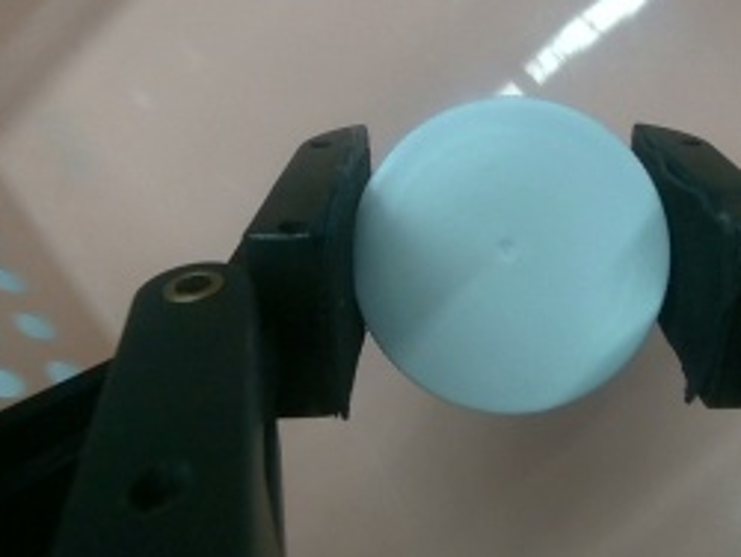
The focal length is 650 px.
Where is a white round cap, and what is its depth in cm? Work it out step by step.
Pixel: (514, 241)
Edges: (512, 99), (512, 413)
Span in pixels = 413 - 99 = 314 px
Physical span ≈ 3.7 cm
Depth = focal length · physical span / span in pixels = 650 · 3.7 / 314 = 7.7 cm
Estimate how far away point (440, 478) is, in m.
0.144
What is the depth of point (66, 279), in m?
0.170
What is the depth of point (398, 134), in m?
0.158
